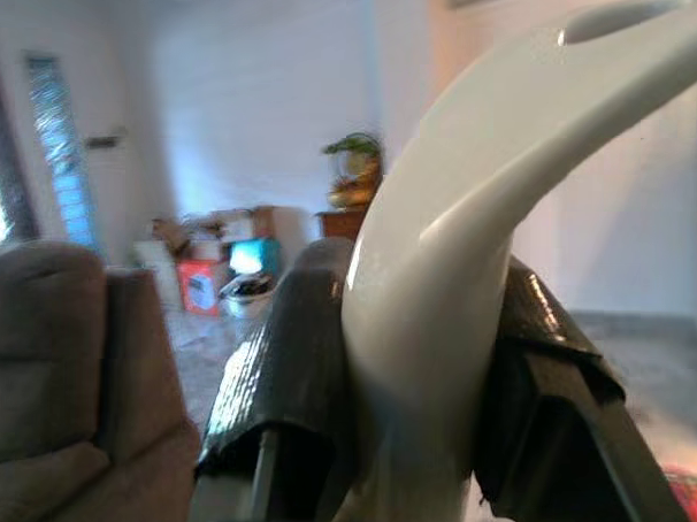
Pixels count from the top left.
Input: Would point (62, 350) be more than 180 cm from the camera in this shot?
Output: Nope
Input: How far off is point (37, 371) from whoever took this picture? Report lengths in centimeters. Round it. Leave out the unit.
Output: 88
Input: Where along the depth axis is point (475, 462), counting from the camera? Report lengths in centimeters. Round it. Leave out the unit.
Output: 7
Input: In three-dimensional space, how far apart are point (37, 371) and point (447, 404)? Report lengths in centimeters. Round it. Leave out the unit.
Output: 103
